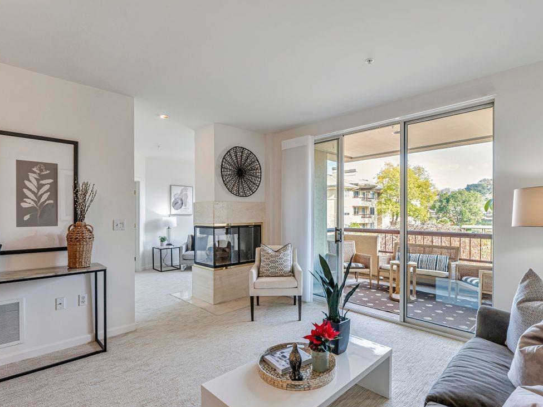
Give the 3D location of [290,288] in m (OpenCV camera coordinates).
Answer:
(0.24, 1.02, 3.58)

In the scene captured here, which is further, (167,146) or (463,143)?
(167,146)

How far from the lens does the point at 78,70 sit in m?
2.81

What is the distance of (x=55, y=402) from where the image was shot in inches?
80.2

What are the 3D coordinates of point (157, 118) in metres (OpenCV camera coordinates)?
(-1.51, -1.13, 4.20)

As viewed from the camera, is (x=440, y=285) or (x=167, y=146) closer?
(x=440, y=285)

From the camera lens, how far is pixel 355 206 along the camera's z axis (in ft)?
18.2

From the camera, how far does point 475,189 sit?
10.0ft

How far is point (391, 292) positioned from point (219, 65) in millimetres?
3720

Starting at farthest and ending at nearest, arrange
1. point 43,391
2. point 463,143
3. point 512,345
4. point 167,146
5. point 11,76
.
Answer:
point 167,146, point 463,143, point 11,76, point 43,391, point 512,345

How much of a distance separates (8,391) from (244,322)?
1991 mm

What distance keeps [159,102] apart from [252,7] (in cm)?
199

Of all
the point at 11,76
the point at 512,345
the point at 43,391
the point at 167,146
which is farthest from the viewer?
the point at 167,146

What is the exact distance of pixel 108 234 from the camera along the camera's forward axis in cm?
320

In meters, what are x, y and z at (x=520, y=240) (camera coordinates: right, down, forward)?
(2.17, 0.33, 2.53)

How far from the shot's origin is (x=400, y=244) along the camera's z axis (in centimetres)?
344

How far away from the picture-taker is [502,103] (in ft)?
8.74

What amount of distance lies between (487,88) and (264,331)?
10.5ft

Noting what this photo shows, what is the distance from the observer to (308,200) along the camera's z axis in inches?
169

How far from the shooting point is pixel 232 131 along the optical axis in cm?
455

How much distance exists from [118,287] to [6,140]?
1.64 m

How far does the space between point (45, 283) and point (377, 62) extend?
137 inches

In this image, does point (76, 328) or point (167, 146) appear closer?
point (76, 328)
